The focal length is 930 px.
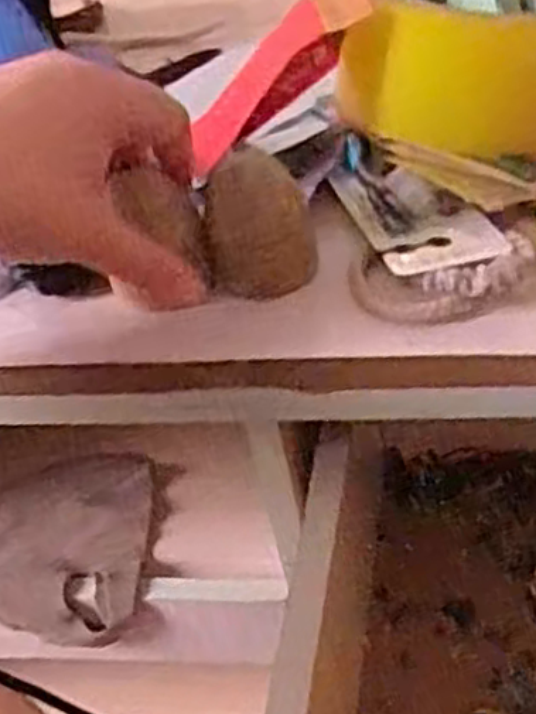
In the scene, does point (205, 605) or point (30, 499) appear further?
point (30, 499)

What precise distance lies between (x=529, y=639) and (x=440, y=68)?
27.6 cm

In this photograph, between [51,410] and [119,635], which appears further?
[119,635]

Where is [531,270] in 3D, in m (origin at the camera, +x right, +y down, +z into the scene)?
(0.109, -0.035, 0.387)

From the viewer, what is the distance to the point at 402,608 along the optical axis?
0.467 m

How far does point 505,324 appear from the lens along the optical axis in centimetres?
36.4

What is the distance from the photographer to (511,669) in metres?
0.429

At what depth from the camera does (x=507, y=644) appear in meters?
0.443

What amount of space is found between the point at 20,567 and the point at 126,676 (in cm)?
8.8

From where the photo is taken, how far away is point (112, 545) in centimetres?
56.0

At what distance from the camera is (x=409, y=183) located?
0.424 metres

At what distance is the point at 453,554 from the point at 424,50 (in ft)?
0.812

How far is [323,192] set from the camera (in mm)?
459

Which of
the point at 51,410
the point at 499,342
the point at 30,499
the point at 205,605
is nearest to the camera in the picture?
the point at 499,342

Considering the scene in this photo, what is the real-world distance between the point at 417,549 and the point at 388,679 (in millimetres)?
84

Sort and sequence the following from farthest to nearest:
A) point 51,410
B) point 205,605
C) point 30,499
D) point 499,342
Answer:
point 30,499 → point 205,605 → point 51,410 → point 499,342

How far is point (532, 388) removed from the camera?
35.8 cm

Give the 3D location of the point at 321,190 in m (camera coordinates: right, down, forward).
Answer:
(0.027, -0.076, 0.459)

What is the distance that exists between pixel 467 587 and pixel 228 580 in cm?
13.2

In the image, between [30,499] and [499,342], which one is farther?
[30,499]

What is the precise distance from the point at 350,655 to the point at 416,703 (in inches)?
1.67

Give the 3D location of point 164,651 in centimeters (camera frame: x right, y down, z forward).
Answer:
(-6.1, 17.1, 53.7)

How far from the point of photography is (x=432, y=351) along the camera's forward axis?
1.181 feet
